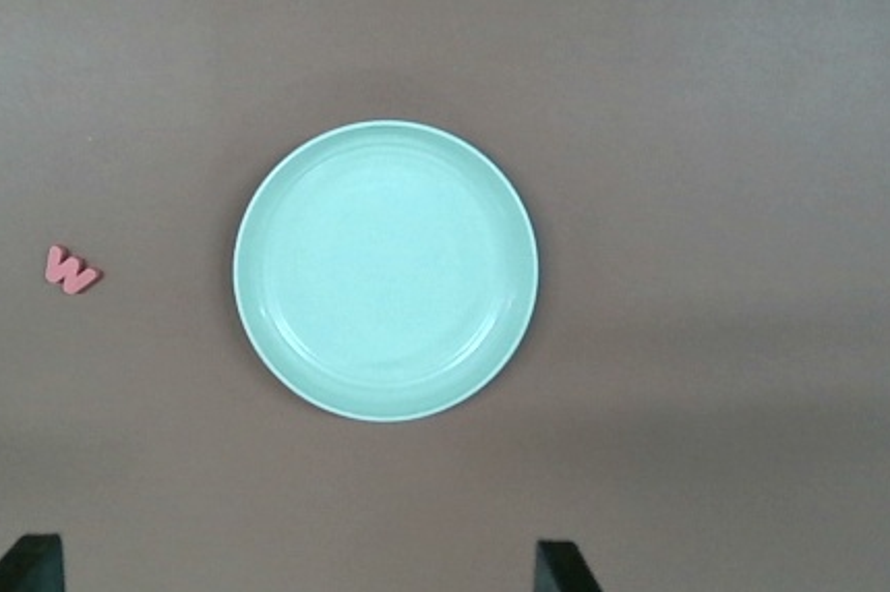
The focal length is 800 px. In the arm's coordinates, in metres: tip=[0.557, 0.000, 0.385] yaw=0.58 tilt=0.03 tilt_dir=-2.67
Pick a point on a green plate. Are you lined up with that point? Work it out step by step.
Green plate: at (383, 270)
Spot straight below the gripper: (353, 289)
Error right in the image ≈ 0.020 m
Error up in the image ≈ 0.013 m
Image right, in the arm's axes = (cos(yaw), sin(yaw)) = (cos(0.58), sin(0.58)) = (0.836, 0.548)
Image up, in the arm's axes = (-sin(yaw), cos(yaw)) = (-0.548, 0.836)
Move = error right × image right + error up × image up = 0.020 × (0.836, 0.548) + 0.013 × (-0.548, 0.836) = (0.010, 0.022) m
Goal = tip + move = (0.557, 0.000) + (0.010, 0.022) = (0.567, 0.022) m
Length of the move = √(0.010² + 0.022²) = 0.024 m
Lined up (within 0.02 m)? 0.024 ≥ 0.02, so no
